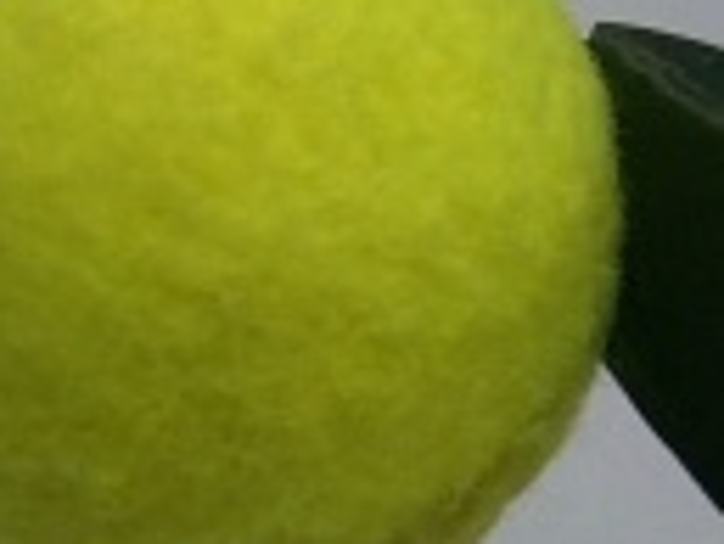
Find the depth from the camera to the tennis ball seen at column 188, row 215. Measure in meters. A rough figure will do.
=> 0.08m
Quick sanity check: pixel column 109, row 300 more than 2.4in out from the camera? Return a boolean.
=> true
